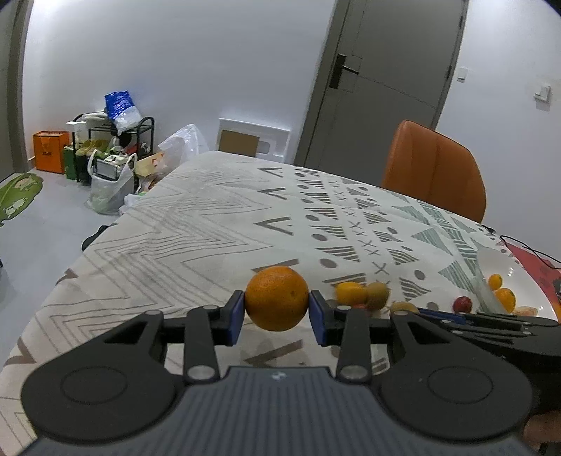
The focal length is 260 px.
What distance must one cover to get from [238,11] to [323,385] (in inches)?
69.78

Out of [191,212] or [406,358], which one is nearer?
[406,358]

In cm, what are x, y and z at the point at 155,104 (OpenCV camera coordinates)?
(-83.1, -87.6, 146.5)

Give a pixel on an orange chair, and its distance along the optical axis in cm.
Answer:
(435, 168), 74.6 cm

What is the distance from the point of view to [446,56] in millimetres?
1182

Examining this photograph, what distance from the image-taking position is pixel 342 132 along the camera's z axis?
5.145 feet

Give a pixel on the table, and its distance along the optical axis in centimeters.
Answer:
(196, 225), 27.0 centimeters

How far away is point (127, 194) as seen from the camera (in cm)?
141.5

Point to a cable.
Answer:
(536, 254)

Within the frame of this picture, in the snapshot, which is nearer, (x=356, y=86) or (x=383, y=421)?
(x=383, y=421)

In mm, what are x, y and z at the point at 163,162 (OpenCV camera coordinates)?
(-726, -457, 1497)

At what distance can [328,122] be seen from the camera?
5.046 ft

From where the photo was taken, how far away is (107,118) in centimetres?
133.7

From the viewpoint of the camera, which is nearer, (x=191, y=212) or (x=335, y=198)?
(x=191, y=212)

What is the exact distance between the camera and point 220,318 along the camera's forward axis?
0.10m

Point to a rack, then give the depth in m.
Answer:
[138, 135], 1.387 m

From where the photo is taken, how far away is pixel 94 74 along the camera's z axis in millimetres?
1279

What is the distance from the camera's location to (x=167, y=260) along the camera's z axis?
21.9 centimetres

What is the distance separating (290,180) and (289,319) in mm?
316

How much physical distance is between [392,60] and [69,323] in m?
1.84

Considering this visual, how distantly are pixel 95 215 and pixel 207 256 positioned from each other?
1.54 m
